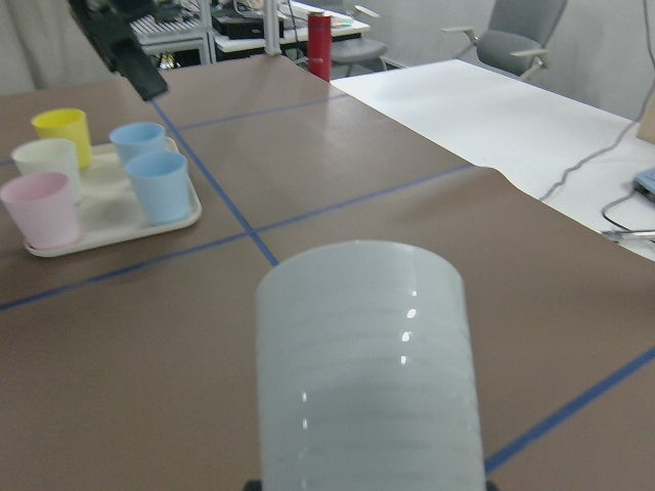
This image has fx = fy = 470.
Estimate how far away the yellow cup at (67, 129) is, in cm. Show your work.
Real size ≈ 8.7 cm
Edges: (45, 112), (90, 146)
Apparent size = √((90 − 45)² + (146 − 112)²) = 56 px
Distance = focal length × real size / apparent size = 470 × 8.7 / 56 = 73.0 cm
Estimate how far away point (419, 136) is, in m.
0.893
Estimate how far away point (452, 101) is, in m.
1.327
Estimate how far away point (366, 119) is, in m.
0.964
